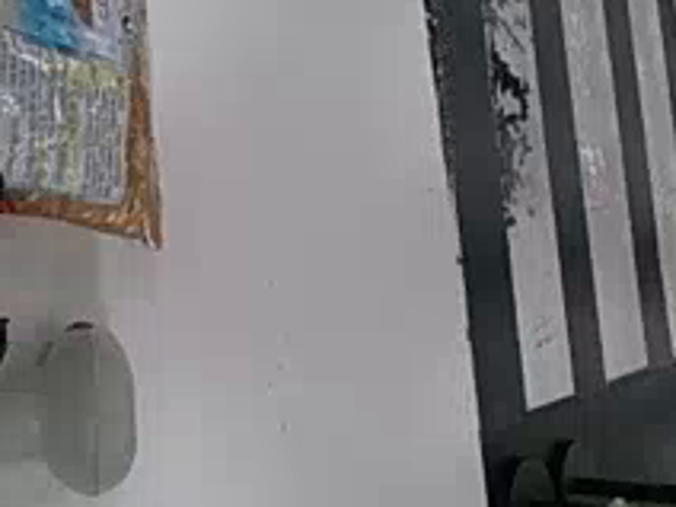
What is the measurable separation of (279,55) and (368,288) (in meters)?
0.174

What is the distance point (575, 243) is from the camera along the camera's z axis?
2.934m

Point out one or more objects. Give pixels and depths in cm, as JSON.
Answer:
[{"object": "scanner", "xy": [90, 409], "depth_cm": 24.1}, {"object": "bag", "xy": [65, 122], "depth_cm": 27.4}]

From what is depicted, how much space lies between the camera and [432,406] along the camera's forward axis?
0.553 m

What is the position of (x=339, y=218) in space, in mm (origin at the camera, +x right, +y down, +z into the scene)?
(-1, -24, 490)

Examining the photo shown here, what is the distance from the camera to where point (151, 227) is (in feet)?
1.064

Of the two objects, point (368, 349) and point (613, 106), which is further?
point (613, 106)

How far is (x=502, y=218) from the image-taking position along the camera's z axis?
8.002 feet

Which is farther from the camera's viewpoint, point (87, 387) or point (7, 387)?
point (7, 387)

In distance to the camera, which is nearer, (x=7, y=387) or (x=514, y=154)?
(x=7, y=387)

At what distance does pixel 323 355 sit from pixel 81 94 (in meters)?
0.244

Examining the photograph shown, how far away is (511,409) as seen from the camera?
92.32 inches

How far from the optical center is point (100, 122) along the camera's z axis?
29.0 cm

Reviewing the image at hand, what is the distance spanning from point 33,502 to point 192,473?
9.3 centimetres

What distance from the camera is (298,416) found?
0.433 meters

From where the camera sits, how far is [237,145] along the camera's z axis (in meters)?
0.421

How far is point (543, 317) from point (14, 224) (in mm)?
2487

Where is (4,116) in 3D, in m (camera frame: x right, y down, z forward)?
(-0.128, -0.053, 0.251)
